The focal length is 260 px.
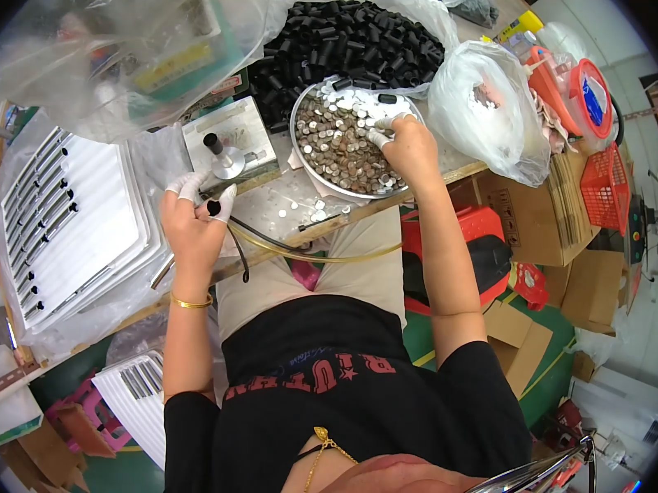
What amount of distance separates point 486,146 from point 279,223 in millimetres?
387

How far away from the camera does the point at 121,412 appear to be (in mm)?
441

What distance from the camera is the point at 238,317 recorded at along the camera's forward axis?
449 millimetres

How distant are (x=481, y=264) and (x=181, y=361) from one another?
691mm

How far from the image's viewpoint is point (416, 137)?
28.8cm

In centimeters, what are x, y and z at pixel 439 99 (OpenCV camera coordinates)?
(19.2, -25.6, 35.6)

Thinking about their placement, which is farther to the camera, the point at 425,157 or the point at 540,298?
the point at 540,298

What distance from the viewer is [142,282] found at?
32.8 cm

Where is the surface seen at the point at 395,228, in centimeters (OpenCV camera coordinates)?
(14.4, -3.9, 54.0)

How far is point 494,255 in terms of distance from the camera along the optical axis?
598 millimetres

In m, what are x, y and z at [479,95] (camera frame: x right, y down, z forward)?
(0.351, -0.353, 0.436)

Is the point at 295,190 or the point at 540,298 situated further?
the point at 540,298

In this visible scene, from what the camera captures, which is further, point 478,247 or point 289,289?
point 478,247

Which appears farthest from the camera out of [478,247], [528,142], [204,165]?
[478,247]

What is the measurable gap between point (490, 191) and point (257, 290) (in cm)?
80.6

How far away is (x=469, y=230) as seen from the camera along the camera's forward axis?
0.644m

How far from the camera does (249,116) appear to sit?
33.9 cm

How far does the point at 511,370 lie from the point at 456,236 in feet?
3.825

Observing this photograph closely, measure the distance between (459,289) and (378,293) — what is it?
0.196 metres

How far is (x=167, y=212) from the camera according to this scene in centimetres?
24.3

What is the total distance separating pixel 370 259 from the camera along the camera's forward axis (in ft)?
1.697

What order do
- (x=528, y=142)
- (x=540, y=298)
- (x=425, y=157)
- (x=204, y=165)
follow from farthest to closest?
(x=540, y=298) → (x=528, y=142) → (x=204, y=165) → (x=425, y=157)

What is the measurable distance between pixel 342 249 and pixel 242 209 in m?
0.229
